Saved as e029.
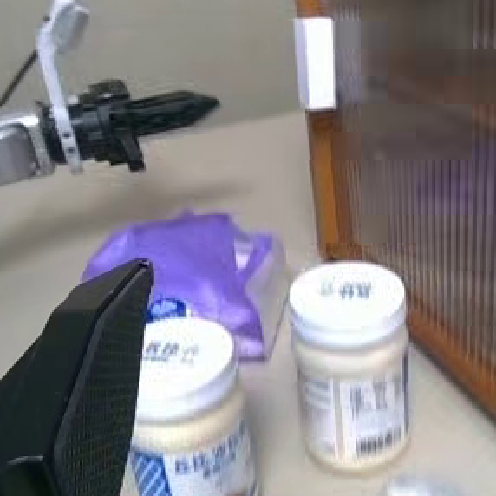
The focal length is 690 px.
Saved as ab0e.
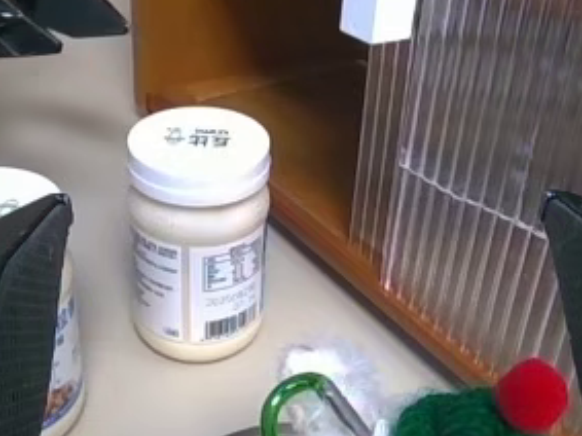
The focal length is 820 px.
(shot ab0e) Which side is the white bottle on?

Left.

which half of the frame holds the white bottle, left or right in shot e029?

Right.

